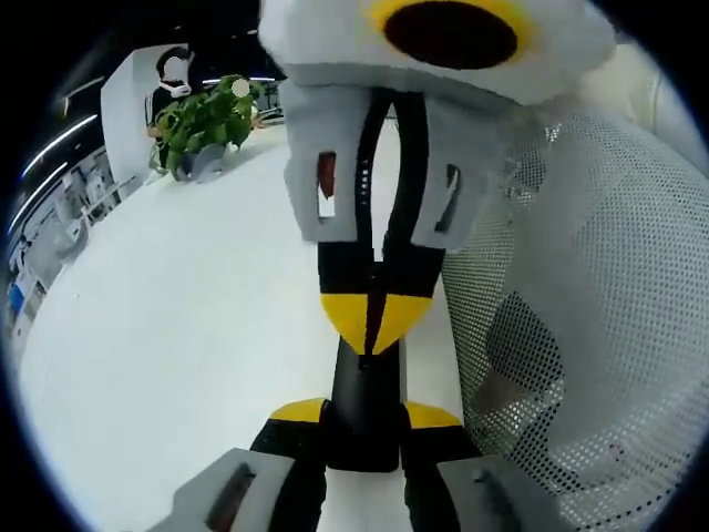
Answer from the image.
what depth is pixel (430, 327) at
I'd estimate 161 mm.
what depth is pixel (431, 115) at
I'd estimate 63 mm.
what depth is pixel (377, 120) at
I'd estimate 70 mm.
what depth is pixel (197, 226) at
I'd estimate 267 mm.
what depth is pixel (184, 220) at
I'd estimate 287 mm.
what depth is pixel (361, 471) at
I'd estimate 93 mm.
